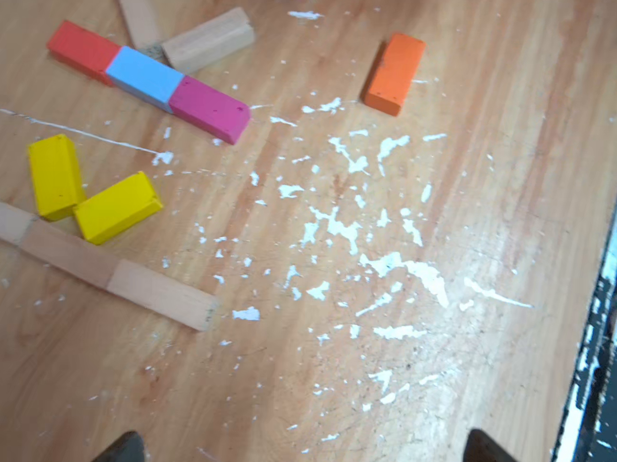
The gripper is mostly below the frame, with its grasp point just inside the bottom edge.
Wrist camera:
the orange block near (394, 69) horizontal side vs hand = Right.
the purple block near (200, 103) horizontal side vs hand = Left.
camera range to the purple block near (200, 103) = 10 inches.
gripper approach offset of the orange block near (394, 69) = 9 inches.
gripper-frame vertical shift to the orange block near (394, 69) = Up 4 inches.
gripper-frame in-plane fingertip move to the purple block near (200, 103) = Left 3 inches, then up 3 inches.
